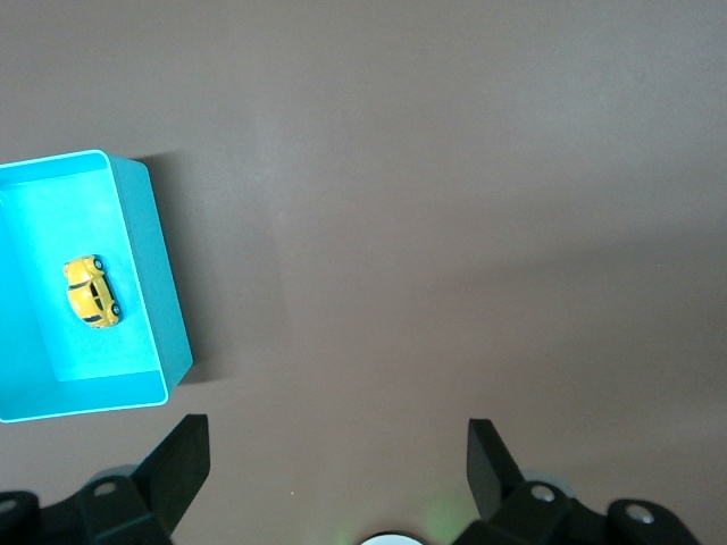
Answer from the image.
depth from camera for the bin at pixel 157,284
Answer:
I'd estimate 56.8 cm.
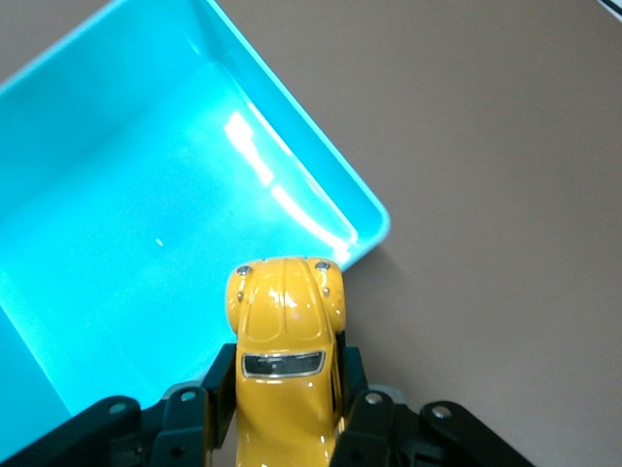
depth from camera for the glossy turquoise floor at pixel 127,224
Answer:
I'd estimate 34.4 cm.
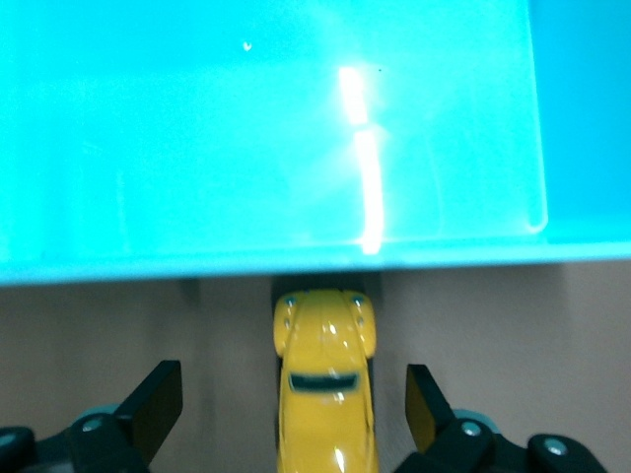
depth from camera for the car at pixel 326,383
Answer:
I'd estimate 16.1 cm.
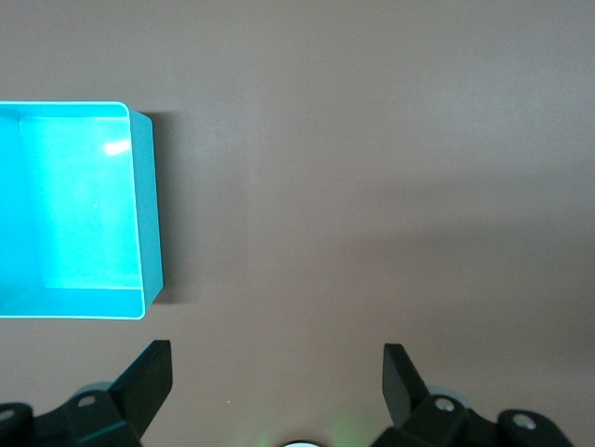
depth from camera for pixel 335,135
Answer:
I'd estimate 59.3 cm.
